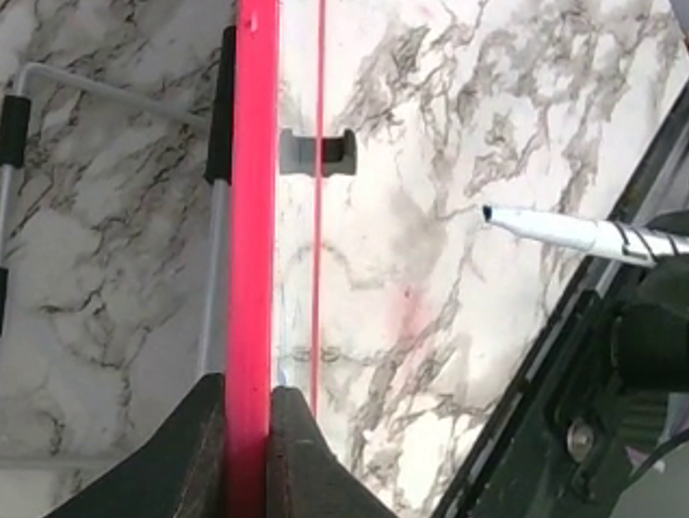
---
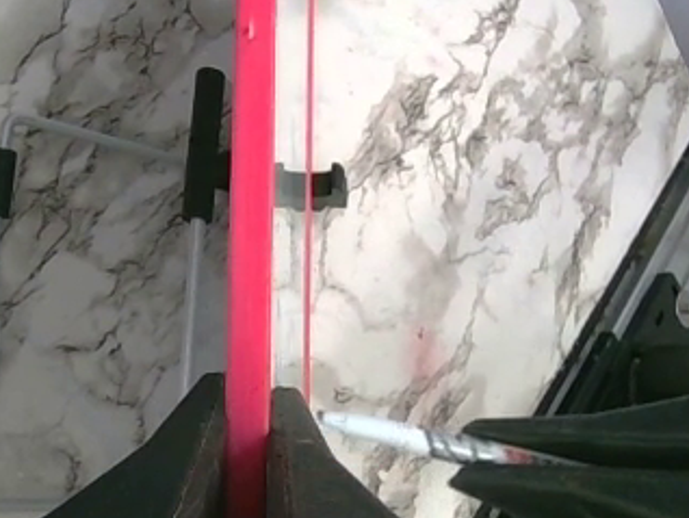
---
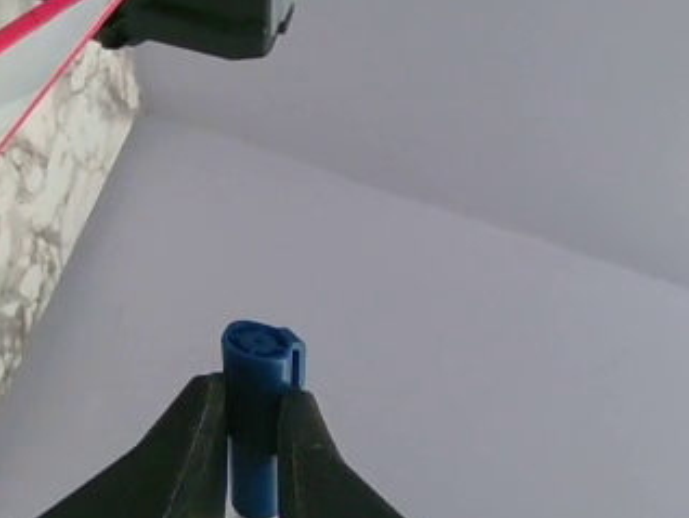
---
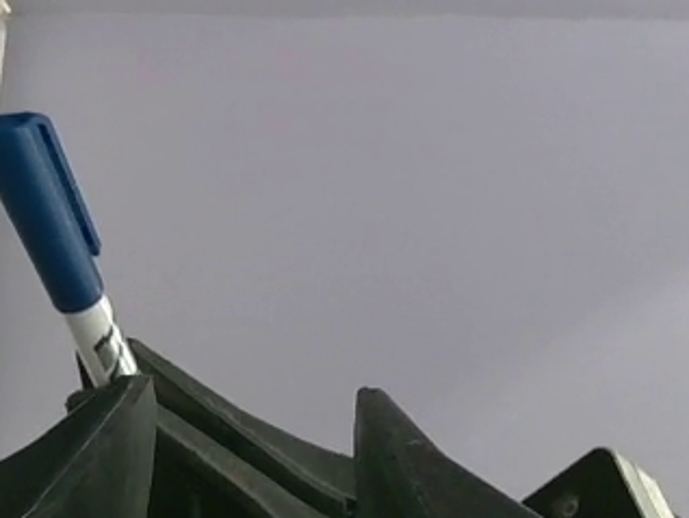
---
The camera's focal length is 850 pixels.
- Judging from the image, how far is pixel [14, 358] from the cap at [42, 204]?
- 782 mm.
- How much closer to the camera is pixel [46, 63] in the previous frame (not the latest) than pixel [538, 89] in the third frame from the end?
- 199 mm.
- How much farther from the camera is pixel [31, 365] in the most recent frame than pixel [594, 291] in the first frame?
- 248 mm.
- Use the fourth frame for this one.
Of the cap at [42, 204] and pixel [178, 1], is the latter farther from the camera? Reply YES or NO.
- YES.
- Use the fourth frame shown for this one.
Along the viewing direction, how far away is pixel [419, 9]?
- 972 mm.
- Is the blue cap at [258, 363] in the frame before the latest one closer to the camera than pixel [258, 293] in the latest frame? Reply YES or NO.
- YES.
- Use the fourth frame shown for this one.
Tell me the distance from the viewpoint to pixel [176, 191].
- 931 mm.
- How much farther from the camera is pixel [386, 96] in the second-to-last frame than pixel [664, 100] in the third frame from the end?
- 173 mm.
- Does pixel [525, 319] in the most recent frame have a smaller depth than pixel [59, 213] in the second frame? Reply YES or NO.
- NO.
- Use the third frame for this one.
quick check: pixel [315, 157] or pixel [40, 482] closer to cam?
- Pixel [40, 482].
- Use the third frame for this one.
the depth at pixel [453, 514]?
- 891 mm.
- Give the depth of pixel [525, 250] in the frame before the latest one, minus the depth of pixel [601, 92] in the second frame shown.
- 376 mm.
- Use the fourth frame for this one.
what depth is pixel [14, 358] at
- 868 mm.
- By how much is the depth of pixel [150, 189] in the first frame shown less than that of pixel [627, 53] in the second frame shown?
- 322 mm.
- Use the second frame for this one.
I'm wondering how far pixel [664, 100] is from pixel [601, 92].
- 95 mm.
